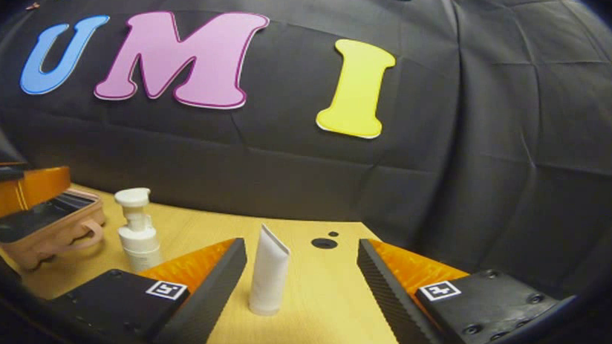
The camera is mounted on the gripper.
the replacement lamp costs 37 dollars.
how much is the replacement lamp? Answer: 37 dollars
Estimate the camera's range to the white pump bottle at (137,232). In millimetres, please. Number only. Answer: 204
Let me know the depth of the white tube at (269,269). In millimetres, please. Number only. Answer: 229
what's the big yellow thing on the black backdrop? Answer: it's a cutout of the letter i.
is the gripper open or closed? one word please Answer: open
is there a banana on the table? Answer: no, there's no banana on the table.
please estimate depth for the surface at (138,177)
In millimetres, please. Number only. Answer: 481
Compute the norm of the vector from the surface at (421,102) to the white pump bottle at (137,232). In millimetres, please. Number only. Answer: 742
